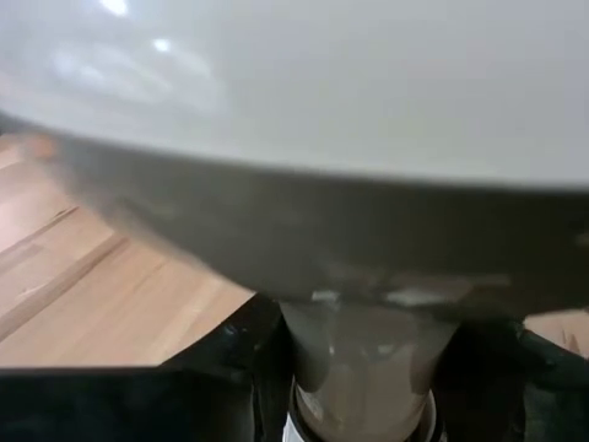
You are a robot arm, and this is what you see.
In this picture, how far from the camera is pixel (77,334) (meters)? The camera is separated from pixel (77,334) by 0.19 meters.
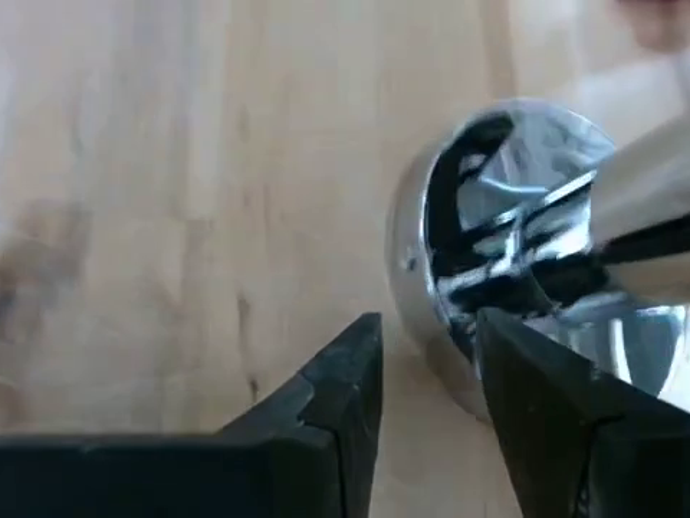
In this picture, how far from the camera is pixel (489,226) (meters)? The camera is separated from pixel (489,226) by 0.13 meters.
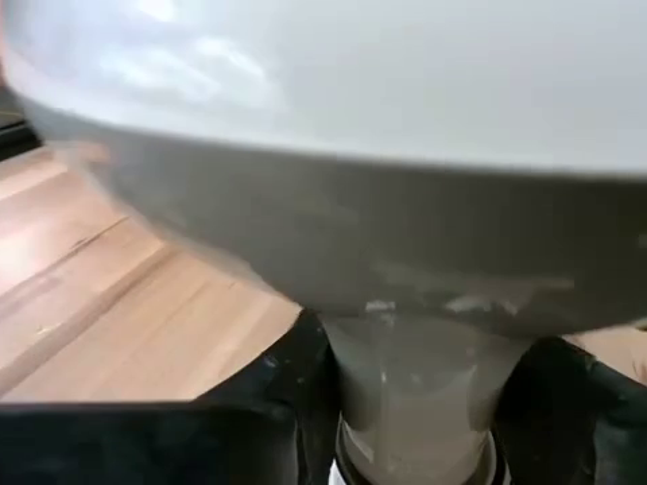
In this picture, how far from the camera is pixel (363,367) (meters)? The camera is separated from pixel (363,367) by 0.07 meters.
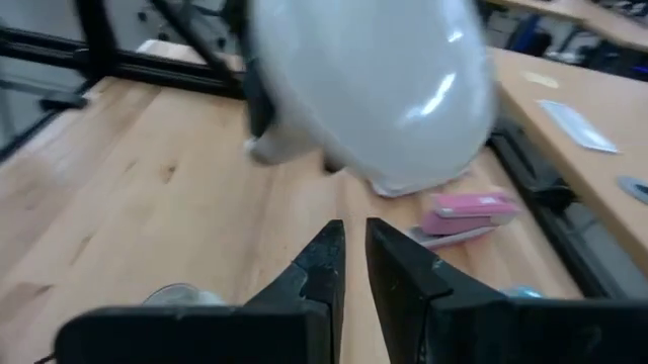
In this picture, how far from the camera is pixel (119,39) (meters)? The camera is separated from pixel (119,39) by 0.57 meters.
